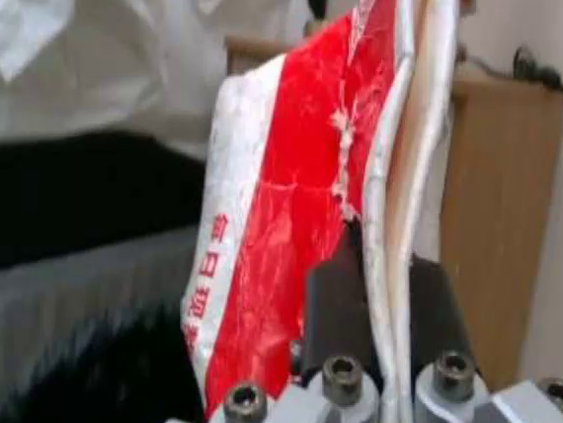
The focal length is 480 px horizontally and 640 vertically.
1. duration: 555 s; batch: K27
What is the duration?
555 s
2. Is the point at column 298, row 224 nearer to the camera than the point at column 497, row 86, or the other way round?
point at column 298, row 224
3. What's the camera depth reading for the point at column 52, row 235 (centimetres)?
70.3
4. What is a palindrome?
It is a word or phrase that reads the same forwards and backwards.
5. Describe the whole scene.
A worn red and white package with red printed characters is held between dark gripper jaws, with metal bolts along the bottom edge. Behind it are a light brown wooden surface, pale crumpled material and a pale wall. Dark areas, one of them fuzzy, fill much of the left side.
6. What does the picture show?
A gripper is holding a creased red and white paper package indoors.
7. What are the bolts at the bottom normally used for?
They are used to fasten parts together.
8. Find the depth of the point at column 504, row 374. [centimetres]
71.9
